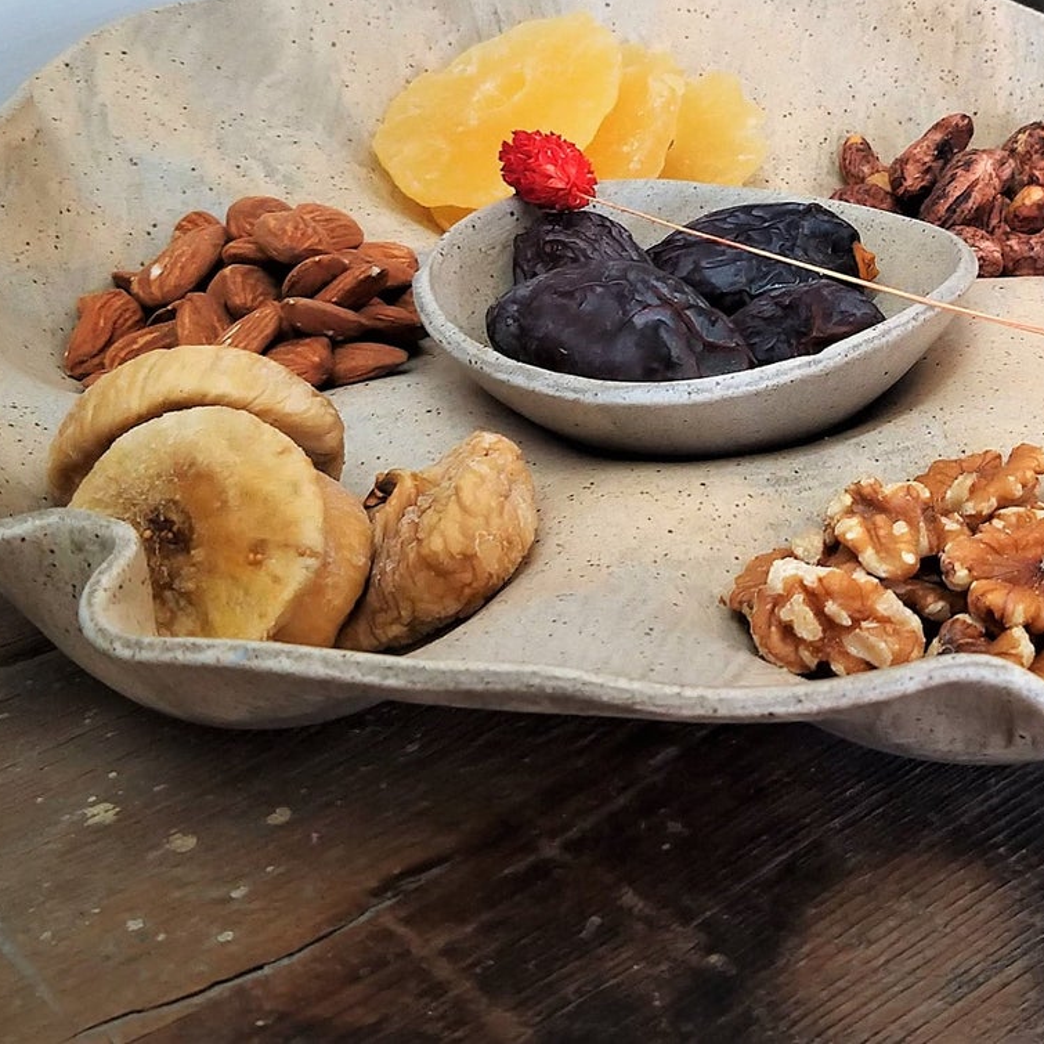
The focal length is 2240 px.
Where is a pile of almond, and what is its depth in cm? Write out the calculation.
Location: (259, 296)
Opposite edges: (76, 307), (407, 286)
Size in the image = sqrt((407 - 76)**2 + (307 - 286)**2) = 332 px
Actual size ~ 8.0 cm
Distance = focal length * actual size / size in the image = 2240 * 8.0 / 332 = 54.0 cm
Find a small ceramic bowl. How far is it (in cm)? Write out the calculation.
Location: (703, 396)
Opposite edges: (429, 332), (939, 332)
Size in the image = 939 - 429 = 510 px
Actual size ~ 11.2 cm
Distance = focal length * actual size / size in the image = 2240 * 11.2 / 510 = 49.2 cm
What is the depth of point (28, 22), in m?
0.64
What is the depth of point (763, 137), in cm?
64.0
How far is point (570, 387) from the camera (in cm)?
47.6
